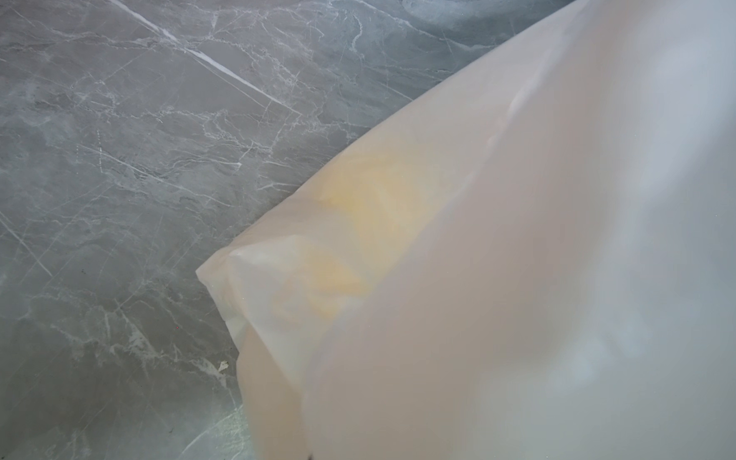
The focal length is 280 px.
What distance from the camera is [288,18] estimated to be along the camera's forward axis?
27.9cm

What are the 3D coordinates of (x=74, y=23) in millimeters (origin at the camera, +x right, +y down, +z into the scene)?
(-298, -196, 264)

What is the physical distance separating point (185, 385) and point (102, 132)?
0.729 ft

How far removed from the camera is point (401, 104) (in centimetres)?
26.3

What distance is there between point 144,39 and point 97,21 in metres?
0.056

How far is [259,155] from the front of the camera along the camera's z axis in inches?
9.58

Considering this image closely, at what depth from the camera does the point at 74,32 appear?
26.2 centimetres

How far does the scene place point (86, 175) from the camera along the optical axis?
23.0cm

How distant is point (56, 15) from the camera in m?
0.266

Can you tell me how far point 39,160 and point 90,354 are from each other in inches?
6.72

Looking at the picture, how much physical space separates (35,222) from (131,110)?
0.118 meters

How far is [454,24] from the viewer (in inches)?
11.32

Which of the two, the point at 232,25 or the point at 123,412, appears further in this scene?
the point at 232,25

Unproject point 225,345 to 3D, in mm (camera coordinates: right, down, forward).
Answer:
(-109, 82, 207)

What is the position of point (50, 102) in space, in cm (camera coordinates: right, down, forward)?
(-29.9, -11.2, 24.3)

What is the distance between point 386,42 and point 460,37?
0.074m

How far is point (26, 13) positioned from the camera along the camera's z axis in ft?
0.867

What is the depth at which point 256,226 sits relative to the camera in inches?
8.68

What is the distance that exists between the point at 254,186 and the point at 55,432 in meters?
0.218

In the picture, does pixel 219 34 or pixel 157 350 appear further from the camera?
pixel 219 34

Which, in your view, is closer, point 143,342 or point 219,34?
point 143,342
